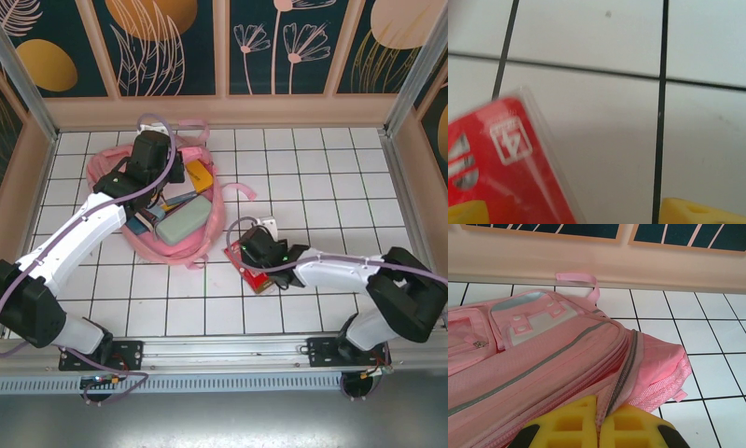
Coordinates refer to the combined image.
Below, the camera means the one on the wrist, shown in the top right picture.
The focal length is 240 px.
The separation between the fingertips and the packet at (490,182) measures 5.5 centimeters.
